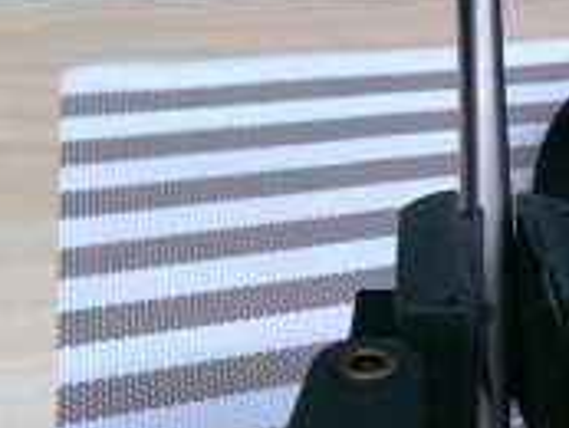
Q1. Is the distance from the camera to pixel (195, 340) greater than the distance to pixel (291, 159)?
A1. No

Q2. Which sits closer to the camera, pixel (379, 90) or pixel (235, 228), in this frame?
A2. pixel (235, 228)

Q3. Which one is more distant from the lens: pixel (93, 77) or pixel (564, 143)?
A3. pixel (93, 77)

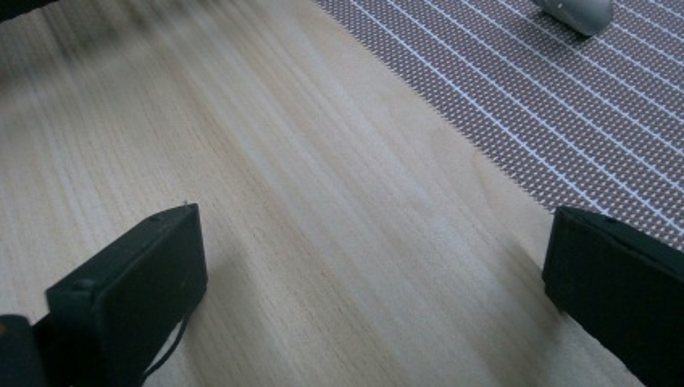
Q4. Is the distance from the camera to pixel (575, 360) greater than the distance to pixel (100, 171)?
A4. No

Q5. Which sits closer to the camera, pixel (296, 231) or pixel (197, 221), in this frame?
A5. pixel (197, 221)

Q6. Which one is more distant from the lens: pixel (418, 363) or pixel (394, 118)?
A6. pixel (394, 118)

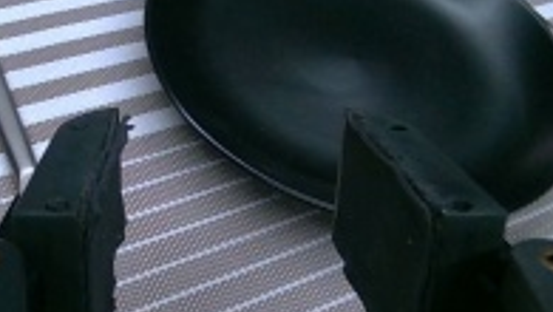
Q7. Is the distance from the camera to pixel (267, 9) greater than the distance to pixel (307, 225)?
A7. Yes

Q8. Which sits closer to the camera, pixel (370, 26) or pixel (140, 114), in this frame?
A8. pixel (140, 114)

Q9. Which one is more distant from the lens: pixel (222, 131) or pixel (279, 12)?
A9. pixel (279, 12)

